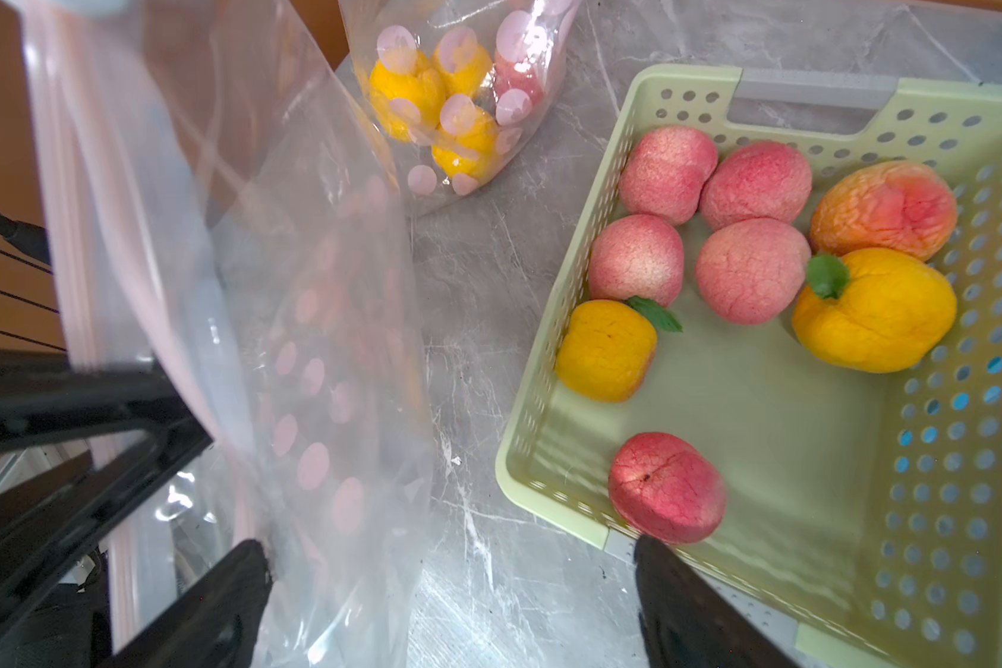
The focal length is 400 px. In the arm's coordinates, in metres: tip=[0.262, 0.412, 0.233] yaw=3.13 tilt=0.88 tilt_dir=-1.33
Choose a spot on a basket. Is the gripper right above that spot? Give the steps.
Basket: at (871, 533)
Going straight down, the gripper lands at: (536, 525)
Gap right in the image ≈ 0.191 m
Gap up in the image ≈ 0.000 m
Image right, in the arm's axes = (cos(yaw), sin(yaw)) = (cos(3.13), sin(3.13)) = (-1.000, 0.012)
Image up, in the arm's axes = (-sin(yaw), cos(yaw)) = (-0.012, -1.000)
Move = gap right × image right + gap up × image up = 0.191 × (-1.000, 0.012) + 0.000 × (-0.012, -1.000) = (-0.191, 0.002) m
New position = tip + move = (0.262, 0.412) + (-0.191, 0.002) = (0.071, 0.414) m
Distance to move = √((-0.191)² + 0.002²) = 0.191 m
Lined up (within 0.02 m)? 0.191 ≥ 0.02, so no
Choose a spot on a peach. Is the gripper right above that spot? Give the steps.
Peach: at (891, 206)
Going straight down, the gripper lands at: (536, 525)
Gap right in the image ≈ 0.219 m
Gap up in the image ≈ 0.164 m
Image right, in the arm's axes = (cos(yaw), sin(yaw)) = (cos(3.13), sin(3.13)) = (-1.000, 0.012)
Image up, in the arm's axes = (-sin(yaw), cos(yaw)) = (-0.012, -1.000)
Move = gap right × image right + gap up × image up = 0.219 × (-1.000, 0.012) + 0.164 × (-0.012, -1.000) = (-0.221, -0.161) m
New position = tip + move = (0.262, 0.412) + (-0.221, -0.161) = (0.041, 0.251) m
Distance to move = √((-0.221)² + (-0.161)²) = 0.273 m
Lined up (within 0.02 m)? 0.273 ≥ 0.02, so no
